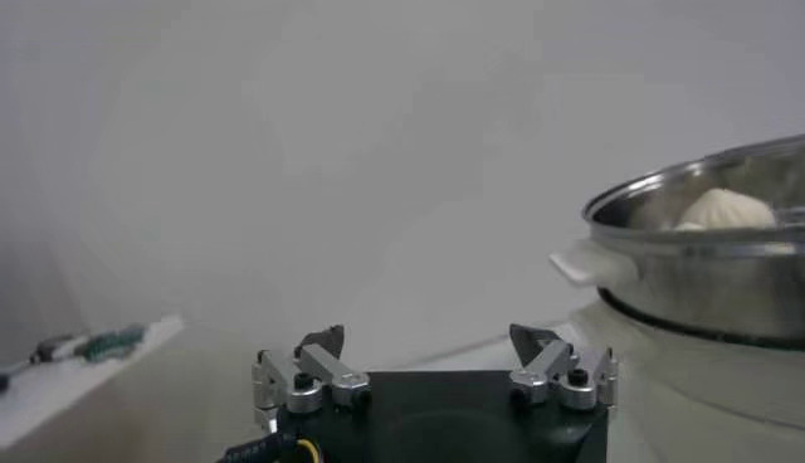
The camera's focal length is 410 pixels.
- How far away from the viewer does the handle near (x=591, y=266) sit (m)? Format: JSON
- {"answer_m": 0.307}
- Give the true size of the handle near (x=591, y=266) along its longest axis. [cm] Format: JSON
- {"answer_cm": 6.5}
